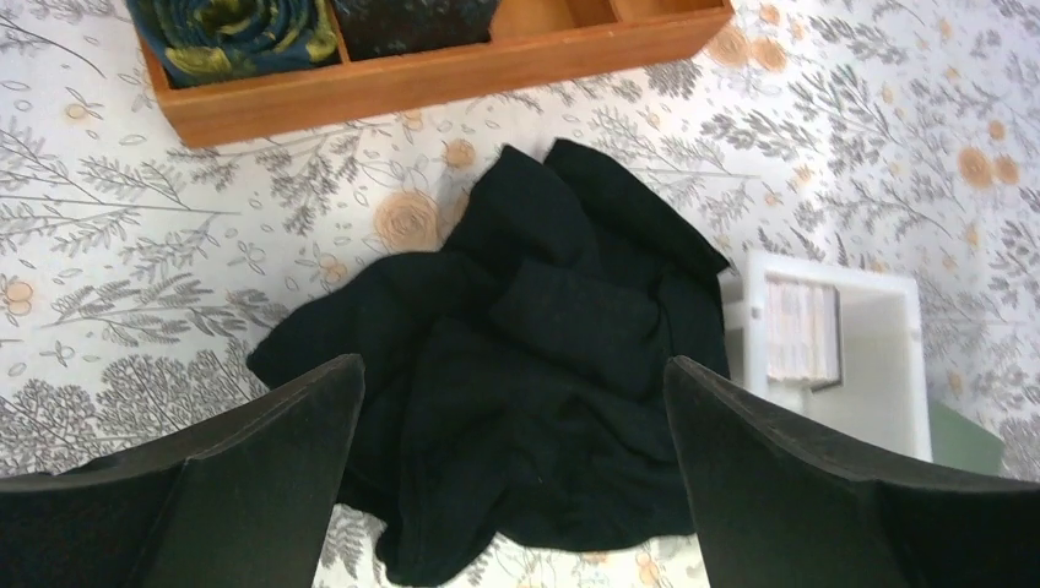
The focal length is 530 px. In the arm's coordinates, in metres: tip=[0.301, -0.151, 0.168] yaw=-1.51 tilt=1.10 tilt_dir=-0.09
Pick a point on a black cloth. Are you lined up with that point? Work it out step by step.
Black cloth: pixel (514, 331)
Spot straight below the gripper: (451, 383)
Error right in the picture ≈ 0.026 m
Error up in the picture ≈ 0.024 m
Picture right, in the arm's axes = (cos(yaw), sin(yaw)) = (cos(-1.51), sin(-1.51)) = (0.061, -0.998)
Picture up, in the arm's axes = (-sin(yaw), cos(yaw)) = (0.998, 0.061)
Move = error right · picture right + error up · picture up = 0.026 · (0.061, -0.998) + 0.024 · (0.998, 0.061) = (0.026, -0.024) m
New position = tip + move = (0.301, -0.151) + (0.026, -0.024) = (0.327, -0.175) m
Length of the move = √(0.026² + (-0.024)²) = 0.035 m
Lined up (within 0.02 m)? 0.035 ≥ 0.02, so no
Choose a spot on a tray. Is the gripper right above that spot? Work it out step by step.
Tray: pixel (561, 39)
Spot straight below the gripper: (451, 383)
Error right in the picture ≈ 0.057 m
Error up in the picture ≈ 0.200 m
Picture right, in the arm's axes = (cos(yaw), sin(yaw)) = (cos(-1.51), sin(-1.51)) = (0.061, -0.998)
Picture up, in the arm's axes = (-sin(yaw), cos(yaw)) = (0.998, 0.061)
Move = error right · picture right + error up · picture up = 0.057 · (0.061, -0.998) + 0.200 · (0.998, 0.061) = (0.203, -0.045) m
New position = tip + move = (0.301, -0.151) + (0.203, -0.045) = (0.504, -0.196) m
Length of the move = √(0.203² + (-0.045)²) = 0.208 m
Lined up (within 0.02 m)? 0.208 ≥ 0.02, so no
